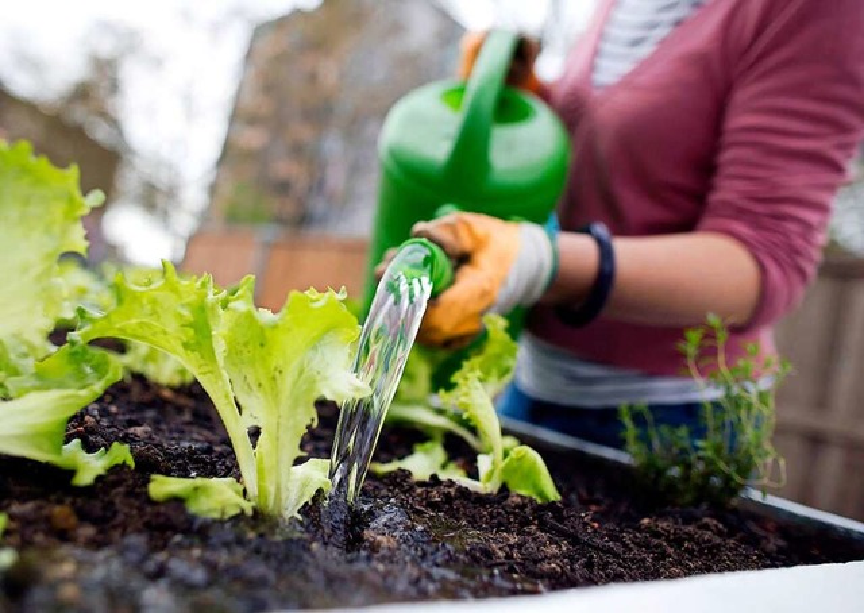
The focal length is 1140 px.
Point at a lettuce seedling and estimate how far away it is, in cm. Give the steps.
Pixel: (247, 370)
Endpoints: (120, 276), (328, 481)
Span in pixels = √((328 - 120)² + (481 - 276)²) = 292 px
Actual span ≈ 17.6 cm
Depth = focal length · actual span / span in pixels = 1140 · 17.6 / 292 = 68.7 cm
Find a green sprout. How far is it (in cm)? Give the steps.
Pixel: (718, 431)
Endpoints: (674, 504), (755, 344)
Span in pixels = √((755 - 674)² + (504 - 344)²) = 179 px
Actual span ≈ 15.6 cm
Depth = focal length · actual span / span in pixels = 1140 · 15.6 / 179 = 99.4 cm
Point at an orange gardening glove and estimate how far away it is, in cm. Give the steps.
Pixel: (485, 273)
Endpoints: (420, 342), (532, 223)
Span in pixels = √((532 - 420)² + (342 - 223)²) = 163 px
Actual span ≈ 13.8 cm
Depth = focal length · actual span / span in pixels = 1140 · 13.8 / 163 = 96.5 cm
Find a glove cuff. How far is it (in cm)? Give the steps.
Pixel: (528, 269)
Endpoints: (508, 312), (544, 228)
Span in pixels = √((544 - 508)² + (312 - 228)²) = 91 px
Actual span ≈ 8.0 cm
Depth = focal length · actual span / span in pixels = 1140 · 8.0 / 91 = 100.2 cm
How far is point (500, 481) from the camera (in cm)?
85.9
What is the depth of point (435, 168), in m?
1.09
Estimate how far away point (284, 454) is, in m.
0.69
